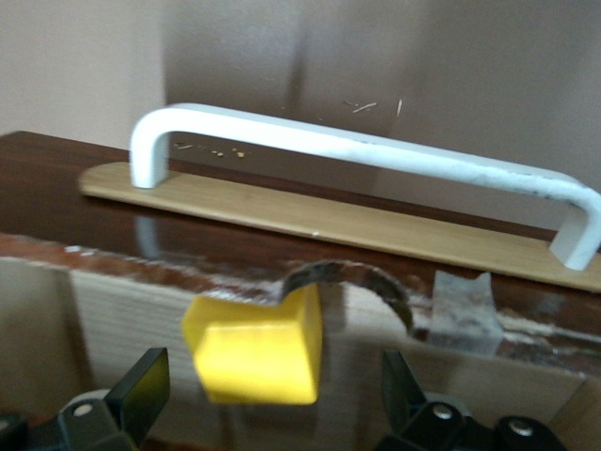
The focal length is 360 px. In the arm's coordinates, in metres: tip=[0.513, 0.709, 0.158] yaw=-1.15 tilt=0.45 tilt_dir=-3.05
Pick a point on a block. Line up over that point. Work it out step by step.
Block: at (255, 352)
Where the gripper would land: (278, 359)
Offset right in the image ~ -0.007 m
Offset up in the image ~ 0.017 m
Image right, in the arm's axes = (cos(yaw), sin(yaw)) = (cos(-1.15), sin(-1.15)) = (0.408, -0.913)
Image up, in the arm's axes = (-sin(yaw), cos(yaw)) = (0.913, 0.408)
Move = offset right * image right + offset up * image up = -0.007 * (0.408, -0.913) + 0.017 * (0.913, 0.408) = (0.013, 0.013) m
Target = tip + move = (0.513, 0.709) + (0.013, 0.013) = (0.526, 0.722) m
Distance to move = sqrt(0.013**2 + 0.013**2) = 0.018 m
Lined up before moving (within 0.02 m)? 0.018 < 0.02, so yes
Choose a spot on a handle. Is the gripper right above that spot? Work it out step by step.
Handle: at (577, 241)
Where the gripper would land: (278, 359)
Offset right in the image ~ 0.107 m
Offset up in the image ~ 0.065 m
Image right, in the arm's axes = (cos(yaw), sin(yaw)) = (cos(-1.15), sin(-1.15)) = (0.408, -0.913)
Image up, in the arm's axes = (-sin(yaw), cos(yaw)) = (0.913, 0.408)
Move = offset right * image right + offset up * image up = 0.107 * (0.408, -0.913) + 0.065 * (0.913, 0.408) = (0.103, -0.071) m
Target = tip + move = (0.513, 0.709) + (0.103, -0.071) = (0.616, 0.638) m
Distance to move = sqrt(0.103**2 + (-0.071)**2) = 0.125 m
Lined up (within 0.02 m)? 0.125 >= 0.02, so no
